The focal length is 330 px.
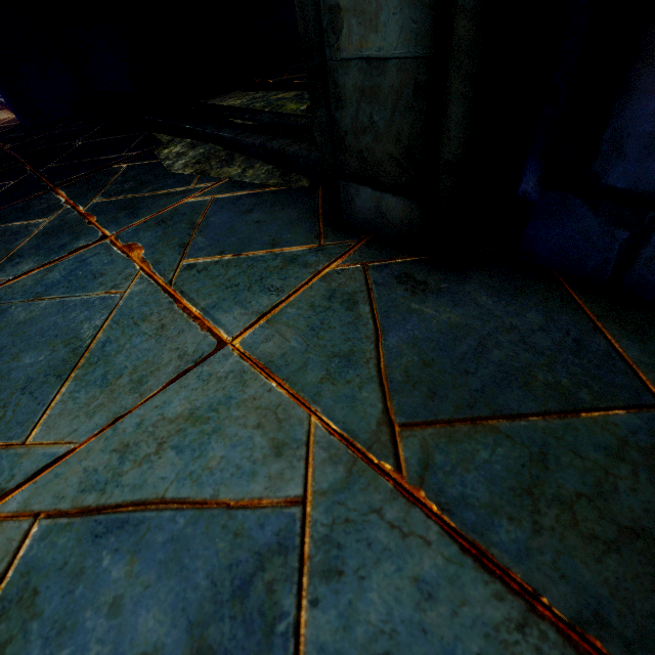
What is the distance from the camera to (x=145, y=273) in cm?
136

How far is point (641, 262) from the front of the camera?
0.86m

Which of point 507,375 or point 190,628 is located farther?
point 507,375

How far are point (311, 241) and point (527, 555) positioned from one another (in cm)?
115

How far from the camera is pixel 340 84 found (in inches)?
40.6

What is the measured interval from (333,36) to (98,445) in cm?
128

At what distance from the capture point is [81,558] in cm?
63

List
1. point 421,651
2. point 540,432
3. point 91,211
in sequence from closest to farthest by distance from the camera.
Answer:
point 421,651
point 540,432
point 91,211

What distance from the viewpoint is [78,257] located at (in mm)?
1528

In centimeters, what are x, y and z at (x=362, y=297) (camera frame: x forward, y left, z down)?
(107, -11, -10)

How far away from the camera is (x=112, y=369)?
1.00 m

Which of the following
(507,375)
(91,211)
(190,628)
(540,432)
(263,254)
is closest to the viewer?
(190,628)

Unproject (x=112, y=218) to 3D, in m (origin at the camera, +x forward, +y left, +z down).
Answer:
(1.78, 1.17, -0.59)

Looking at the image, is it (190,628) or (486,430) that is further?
(486,430)

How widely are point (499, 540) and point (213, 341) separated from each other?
87 centimetres

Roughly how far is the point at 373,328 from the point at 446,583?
0.61 m

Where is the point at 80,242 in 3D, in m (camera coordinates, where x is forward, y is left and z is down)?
(1.62, 1.22, -0.42)

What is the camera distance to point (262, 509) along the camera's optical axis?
0.64m

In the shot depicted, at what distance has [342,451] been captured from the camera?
700 millimetres

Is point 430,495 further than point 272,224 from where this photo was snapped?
No

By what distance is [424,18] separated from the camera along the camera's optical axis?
77cm

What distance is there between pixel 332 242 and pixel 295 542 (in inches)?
40.4

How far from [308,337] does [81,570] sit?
2.28ft
